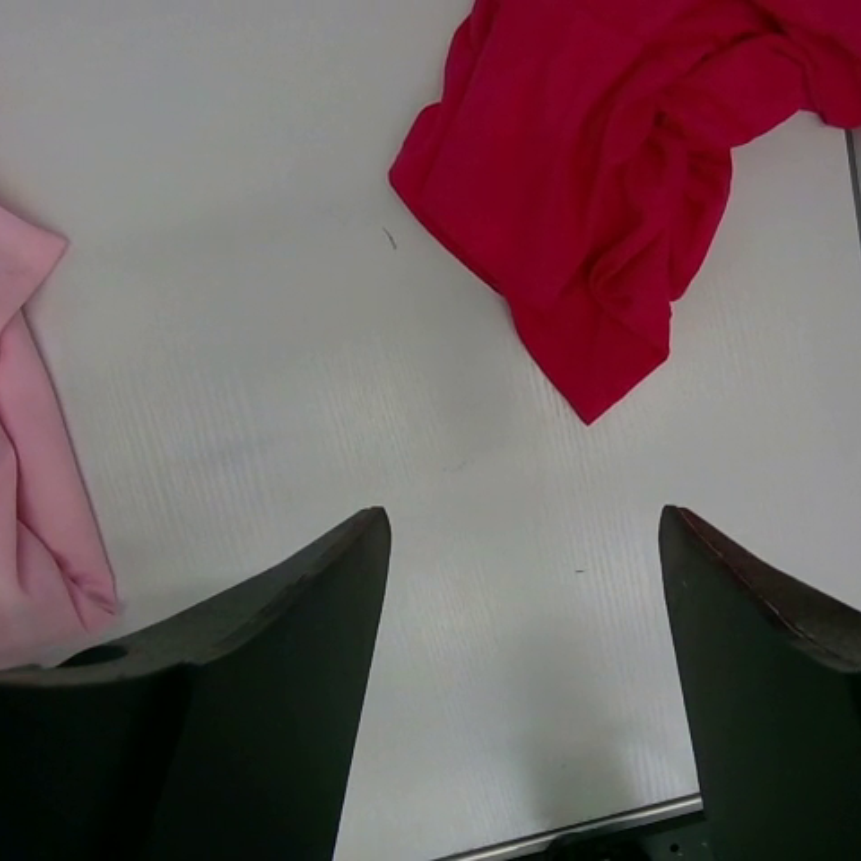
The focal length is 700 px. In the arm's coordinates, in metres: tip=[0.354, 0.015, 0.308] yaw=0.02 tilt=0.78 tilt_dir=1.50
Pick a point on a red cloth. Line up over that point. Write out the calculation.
Red cloth: at (567, 165)
Going straight down, the gripper lands at: (485, 416)
Offset right in the picture ≈ 0.045 m
Offset up in the picture ≈ 0.140 m
Picture right, in the arm's axes = (cos(yaw), sin(yaw)) = (cos(0.02), sin(0.02)) = (1.000, 0.020)
Picture up, in the arm's axes = (-sin(yaw), cos(yaw)) = (-0.020, 1.000)
Move = offset right · picture right + offset up · picture up = 0.045 · (1.000, 0.020) + 0.140 · (-0.020, 1.000) = (0.042, 0.141) m
New position = tip + move = (0.354, 0.015) + (0.042, 0.141) = (0.396, 0.156) m
Distance to move = √(0.042² + 0.141²) = 0.147 m
Lined up to begin with (within 0.02 m)? 0.147 ≥ 0.02, so no
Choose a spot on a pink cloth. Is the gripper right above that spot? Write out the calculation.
Pink cloth: at (33, 587)
Going straight down, the gripper lands at: (485, 416)
Offset right in the picture ≈ -0.268 m
Offset up in the picture ≈ -0.096 m
Picture right, in the arm's axes = (cos(yaw), sin(yaw)) = (cos(0.02), sin(0.02)) = (1.000, 0.020)
Picture up, in the arm's axes = (-sin(yaw), cos(yaw)) = (-0.020, 1.000)
Move = offset right · picture right + offset up · picture up = -0.268 · (1.000, 0.020) + (-0.096) · (-0.020, 1.000) = (-0.266, -0.101) m
New position = tip + move = (0.354, 0.015) + (-0.266, -0.101) = (0.088, -0.086) m
Distance to move = √((-0.266)² + (-0.101)²) = 0.285 m
Lined up (within 0.02 m)? 0.285 ≥ 0.02, so no
